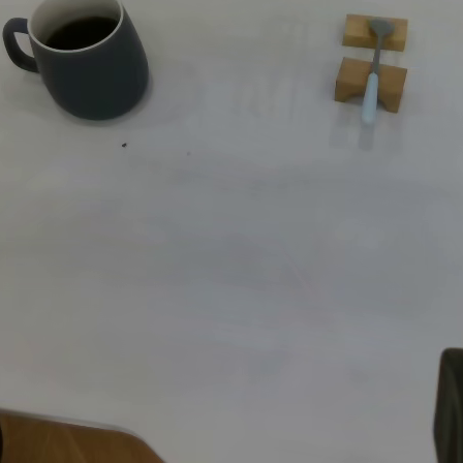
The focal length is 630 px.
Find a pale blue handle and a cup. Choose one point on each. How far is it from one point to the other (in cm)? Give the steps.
Pale blue handle: pixel (369, 105), depth ≈ 54.7 cm
Cup: pixel (96, 81), depth ≈ 53.7 cm
Offset in the image plane ≈ 23.4 cm
Depth offset = 54.7 − 53.7 = 1.0 cm
Straight-line distance = √(offset in the image plane² + depth offset²) = √(23.4² + 1.0²) = 23.4 cm
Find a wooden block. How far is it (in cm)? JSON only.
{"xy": [358, 34], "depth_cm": 61.9}
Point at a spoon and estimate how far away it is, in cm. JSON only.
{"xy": [383, 28], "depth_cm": 62.1}
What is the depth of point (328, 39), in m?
0.625
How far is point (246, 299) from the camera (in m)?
0.492
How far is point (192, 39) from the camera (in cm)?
62.6
